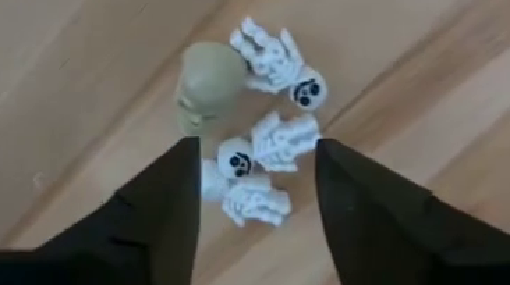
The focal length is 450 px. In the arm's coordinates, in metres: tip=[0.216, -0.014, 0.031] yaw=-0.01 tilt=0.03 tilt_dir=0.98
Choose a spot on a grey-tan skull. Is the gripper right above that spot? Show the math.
Grey-tan skull: at (208, 89)
Where the gripper would land: (248, 99)
Offset right in the picture ≈ -0.013 m
Offset up in the picture ≈ 0.010 m
Picture right, in the arm's axes = (cos(yaw), sin(yaw)) = (cos(-0.01), sin(-0.01)) = (1.000, -0.010)
Picture up, in the arm's axes = (-sin(yaw), cos(yaw)) = (0.010, 1.000)
Move = offset right × picture right + offset up × picture up = -0.013 × (1.000, -0.010) + 0.010 × (0.010, 1.000) = (-0.013, 0.010) m
New position = tip + move = (0.216, -0.014) + (-0.013, 0.010) = (0.203, -0.004) m
Distance to move = √((-0.013)² + 0.010²) = 0.016 m
Lined up (within 0.02 m)? 0.016 < 0.02, so yes
